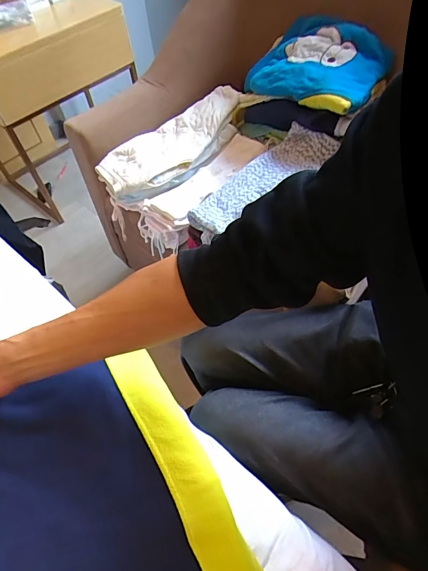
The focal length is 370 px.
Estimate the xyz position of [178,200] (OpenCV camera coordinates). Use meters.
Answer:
(-0.085, -0.202, 0.882)

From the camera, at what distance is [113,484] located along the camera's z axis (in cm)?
42.8

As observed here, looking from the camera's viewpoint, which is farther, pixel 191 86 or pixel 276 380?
pixel 191 86

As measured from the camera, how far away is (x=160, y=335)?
417 mm

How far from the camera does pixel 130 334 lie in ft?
1.359

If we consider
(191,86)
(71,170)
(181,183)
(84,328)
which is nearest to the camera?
(84,328)

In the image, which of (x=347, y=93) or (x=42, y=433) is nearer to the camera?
(x=42, y=433)

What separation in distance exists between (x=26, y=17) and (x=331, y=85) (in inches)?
40.23

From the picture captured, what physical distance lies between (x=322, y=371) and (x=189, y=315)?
0.851 ft

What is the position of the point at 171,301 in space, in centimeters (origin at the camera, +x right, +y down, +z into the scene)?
(-4.7, 1.7, 40.3)

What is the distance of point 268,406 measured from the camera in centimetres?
52.9

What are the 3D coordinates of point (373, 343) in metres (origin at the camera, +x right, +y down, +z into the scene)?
(0.230, 0.083, 0.534)

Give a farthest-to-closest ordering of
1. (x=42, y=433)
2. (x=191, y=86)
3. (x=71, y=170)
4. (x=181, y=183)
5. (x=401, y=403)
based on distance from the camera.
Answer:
(x=71, y=170) → (x=191, y=86) → (x=181, y=183) → (x=401, y=403) → (x=42, y=433)

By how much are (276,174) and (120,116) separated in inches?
16.51

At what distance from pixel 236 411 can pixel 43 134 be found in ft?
5.639

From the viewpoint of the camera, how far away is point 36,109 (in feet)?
3.933

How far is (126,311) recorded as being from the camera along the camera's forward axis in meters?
0.408

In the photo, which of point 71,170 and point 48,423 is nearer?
point 48,423

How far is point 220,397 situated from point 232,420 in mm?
44

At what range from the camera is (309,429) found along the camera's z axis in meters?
0.504

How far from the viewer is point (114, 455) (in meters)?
0.441

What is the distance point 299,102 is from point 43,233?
3.587 ft

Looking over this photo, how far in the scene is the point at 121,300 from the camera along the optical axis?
412 millimetres
